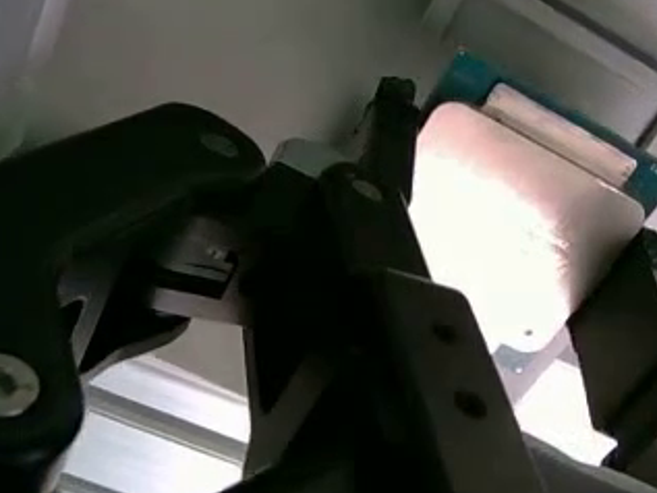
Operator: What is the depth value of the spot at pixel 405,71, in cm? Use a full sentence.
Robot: The spot at pixel 405,71 sits 17.9 cm from the camera.
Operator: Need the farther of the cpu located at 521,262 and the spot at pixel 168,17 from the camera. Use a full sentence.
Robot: Between the spot at pixel 168,17 and the cpu located at 521,262, the one that lies farther from the camera is the spot at pixel 168,17.
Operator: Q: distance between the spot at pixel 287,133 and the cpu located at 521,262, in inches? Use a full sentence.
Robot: The distance from the spot at pixel 287,133 to the cpu located at 521,262 is 2.8 in.
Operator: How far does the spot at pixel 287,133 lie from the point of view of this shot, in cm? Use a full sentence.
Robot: The depth of the spot at pixel 287,133 is 19.1 cm.
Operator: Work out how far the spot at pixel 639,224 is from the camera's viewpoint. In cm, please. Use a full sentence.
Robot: The spot at pixel 639,224 has a depth from the camera of 13.7 cm.
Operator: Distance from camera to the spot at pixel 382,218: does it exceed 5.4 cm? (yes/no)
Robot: Yes.
